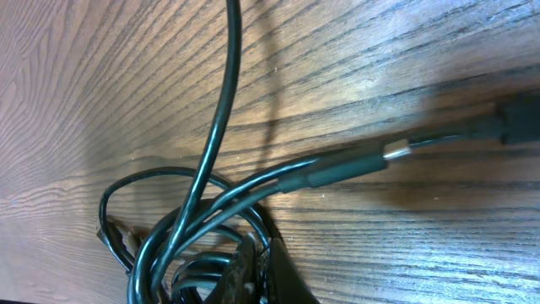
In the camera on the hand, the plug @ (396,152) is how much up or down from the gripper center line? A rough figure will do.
up: 32 mm

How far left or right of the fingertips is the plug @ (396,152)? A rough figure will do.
right: 44 mm

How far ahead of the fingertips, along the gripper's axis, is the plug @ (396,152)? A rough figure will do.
around 12 mm

